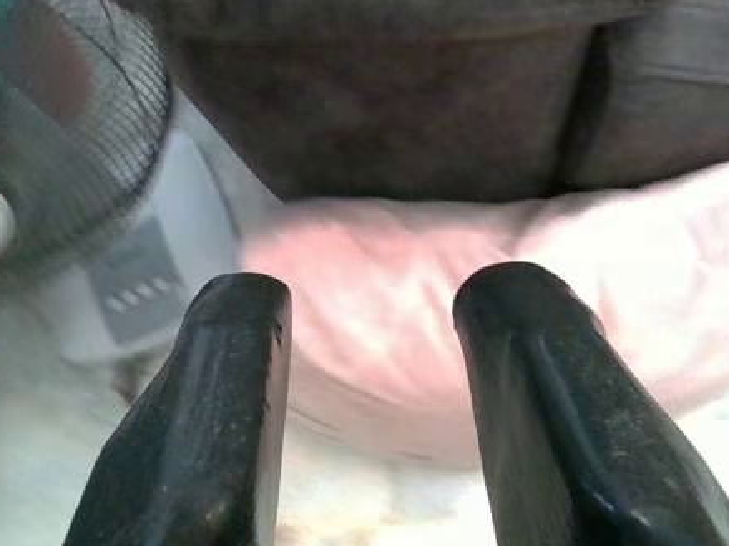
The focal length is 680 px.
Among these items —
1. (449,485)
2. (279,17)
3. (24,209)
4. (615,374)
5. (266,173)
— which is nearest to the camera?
(615,374)

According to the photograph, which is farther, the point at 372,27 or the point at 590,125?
the point at 590,125

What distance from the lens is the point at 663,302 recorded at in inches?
15.97

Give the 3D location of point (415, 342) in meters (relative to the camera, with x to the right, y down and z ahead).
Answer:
(0.031, 0.042, 0.414)

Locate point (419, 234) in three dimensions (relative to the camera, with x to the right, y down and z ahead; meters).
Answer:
(0.032, -0.023, 0.406)

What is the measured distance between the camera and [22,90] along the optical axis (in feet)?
1.290

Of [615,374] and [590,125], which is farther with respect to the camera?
[590,125]

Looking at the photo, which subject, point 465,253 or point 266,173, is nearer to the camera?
point 465,253

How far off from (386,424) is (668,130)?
10.73 inches

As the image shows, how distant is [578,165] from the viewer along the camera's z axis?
0.437m

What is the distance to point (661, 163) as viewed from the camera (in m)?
0.424

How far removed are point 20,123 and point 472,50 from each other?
26.2 centimetres

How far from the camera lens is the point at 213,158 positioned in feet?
2.465

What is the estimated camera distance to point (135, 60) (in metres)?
0.434

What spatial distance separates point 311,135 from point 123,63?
0.140 metres

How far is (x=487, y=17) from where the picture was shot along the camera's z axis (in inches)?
10.66

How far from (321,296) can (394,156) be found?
4.04 inches

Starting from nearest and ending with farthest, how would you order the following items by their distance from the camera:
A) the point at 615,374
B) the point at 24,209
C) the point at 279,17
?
the point at 615,374, the point at 279,17, the point at 24,209

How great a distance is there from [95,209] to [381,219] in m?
0.204

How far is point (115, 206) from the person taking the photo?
47.2cm

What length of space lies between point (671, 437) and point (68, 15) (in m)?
0.440

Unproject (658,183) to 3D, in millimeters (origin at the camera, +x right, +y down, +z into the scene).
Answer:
(182, -56, 426)

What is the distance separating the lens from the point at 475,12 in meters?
0.267
